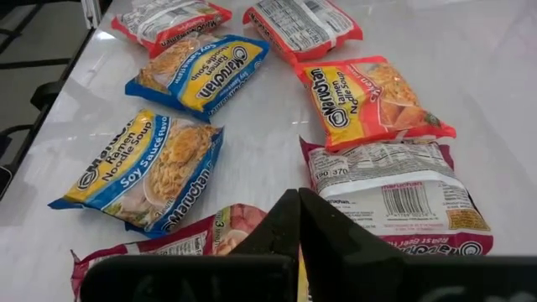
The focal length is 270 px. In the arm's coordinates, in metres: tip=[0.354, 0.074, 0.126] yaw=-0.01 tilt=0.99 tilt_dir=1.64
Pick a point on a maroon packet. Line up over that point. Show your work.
Maroon packet: pixel (243, 222)
Going straight down, the gripper lands at: (302, 272)
Offset right in the image: about -0.036 m
Offset up in the image: about 0.019 m
Image right, in the arm's axes = (cos(yaw), sin(yaw)) = (cos(-0.01), sin(-0.01)) = (1.000, -0.010)
Image up, in the arm's axes = (-sin(yaw), cos(yaw)) = (0.010, 1.000)
Move = offset right * image right + offset up * image up = -0.036 * (1.000, -0.010) + 0.019 * (0.010, 1.000) = (-0.036, 0.019) m
New position = tip + move = (0.354, 0.074) + (-0.036, 0.019) = (0.318, 0.093) m
Distance to move = sqrt((-0.036)^2 + 0.019^2) = 0.041 m
Lined up before moving (within 0.02 m)? 0.041 >= 0.02, so no
